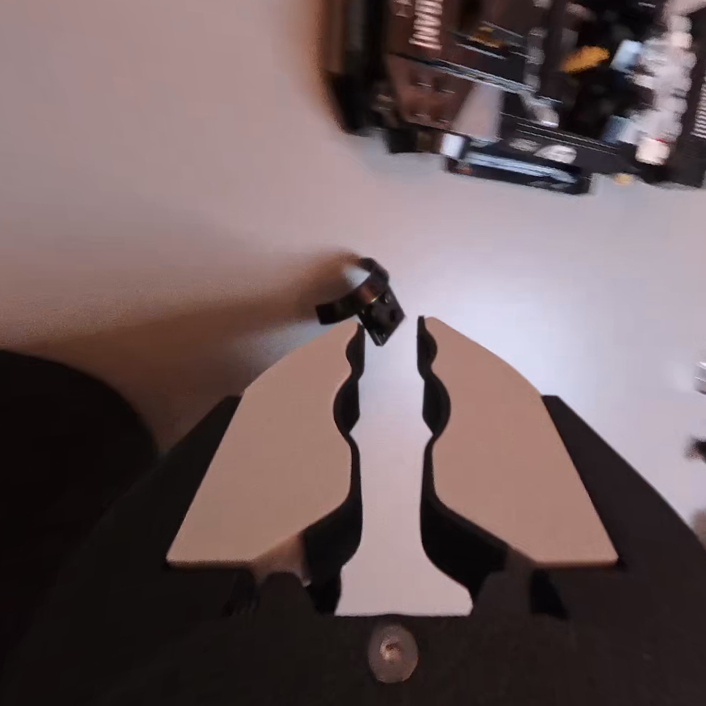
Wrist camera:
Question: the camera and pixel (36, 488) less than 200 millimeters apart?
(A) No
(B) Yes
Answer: B

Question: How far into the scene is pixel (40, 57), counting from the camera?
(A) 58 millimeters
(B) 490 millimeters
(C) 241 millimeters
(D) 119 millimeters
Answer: D

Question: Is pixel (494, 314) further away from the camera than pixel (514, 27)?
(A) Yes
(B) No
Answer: A

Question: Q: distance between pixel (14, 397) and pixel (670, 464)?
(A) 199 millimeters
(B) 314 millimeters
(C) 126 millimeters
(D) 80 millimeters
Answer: B

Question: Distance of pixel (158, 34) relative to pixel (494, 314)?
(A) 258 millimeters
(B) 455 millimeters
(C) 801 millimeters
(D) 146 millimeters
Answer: D

